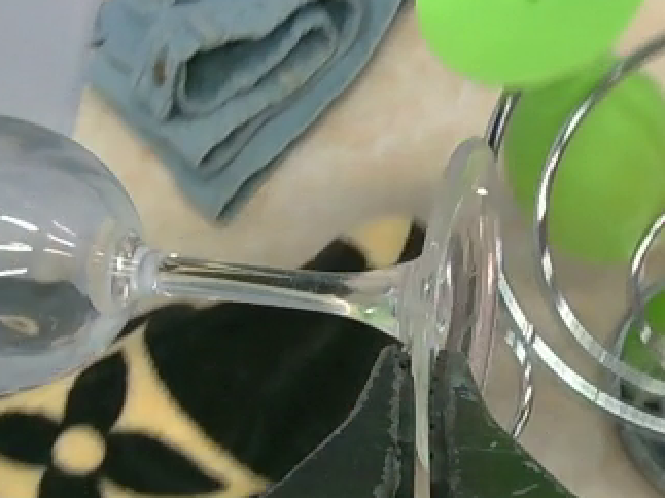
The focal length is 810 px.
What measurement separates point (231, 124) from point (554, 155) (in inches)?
13.43

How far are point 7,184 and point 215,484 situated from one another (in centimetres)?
19.9

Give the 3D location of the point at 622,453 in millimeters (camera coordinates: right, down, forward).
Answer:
(161, 114, 428)

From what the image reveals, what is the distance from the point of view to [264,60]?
1.960 ft

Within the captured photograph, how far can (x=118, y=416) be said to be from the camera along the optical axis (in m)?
0.351

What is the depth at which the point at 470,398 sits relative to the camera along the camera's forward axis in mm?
117

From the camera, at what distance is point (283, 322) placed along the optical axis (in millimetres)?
374

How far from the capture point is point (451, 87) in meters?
0.565

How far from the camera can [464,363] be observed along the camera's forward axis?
0.139 m

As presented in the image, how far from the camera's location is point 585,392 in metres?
0.222

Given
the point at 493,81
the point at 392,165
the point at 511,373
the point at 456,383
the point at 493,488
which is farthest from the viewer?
the point at 392,165

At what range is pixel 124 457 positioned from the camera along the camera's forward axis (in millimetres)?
341

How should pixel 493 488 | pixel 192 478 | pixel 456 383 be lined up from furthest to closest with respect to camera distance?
pixel 192 478, pixel 456 383, pixel 493 488

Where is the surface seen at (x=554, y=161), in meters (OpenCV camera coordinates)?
(0.083, -0.033, 0.293)

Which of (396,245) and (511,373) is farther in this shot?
(511,373)

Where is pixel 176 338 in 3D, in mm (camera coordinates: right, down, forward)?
(-71, 41, 377)

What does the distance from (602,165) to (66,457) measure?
249 mm

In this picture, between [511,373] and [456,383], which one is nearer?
[456,383]

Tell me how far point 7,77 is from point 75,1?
0.111 meters

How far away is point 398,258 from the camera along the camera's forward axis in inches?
16.17

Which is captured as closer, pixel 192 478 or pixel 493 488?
pixel 493 488

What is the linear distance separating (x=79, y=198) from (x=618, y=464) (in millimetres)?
350

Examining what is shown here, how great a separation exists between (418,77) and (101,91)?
0.884 ft
